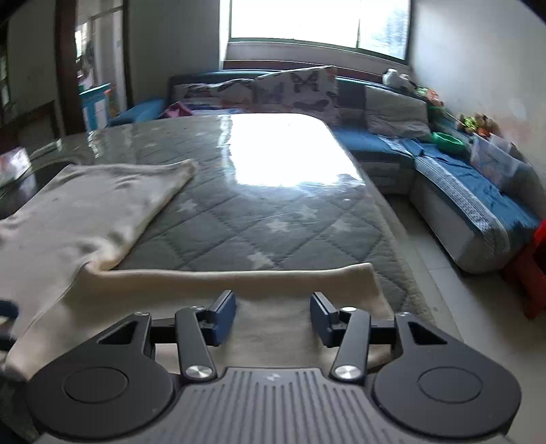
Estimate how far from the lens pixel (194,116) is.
57.5 centimeters
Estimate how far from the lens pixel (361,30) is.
195.6 centimeters
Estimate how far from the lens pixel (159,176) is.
29.8 centimeters
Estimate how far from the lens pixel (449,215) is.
114.1 centimeters
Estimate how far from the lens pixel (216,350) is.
14.1 centimeters
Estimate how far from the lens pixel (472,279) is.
106.5 centimeters
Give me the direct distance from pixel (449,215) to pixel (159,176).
139.2 centimeters
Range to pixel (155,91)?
167.4 centimeters
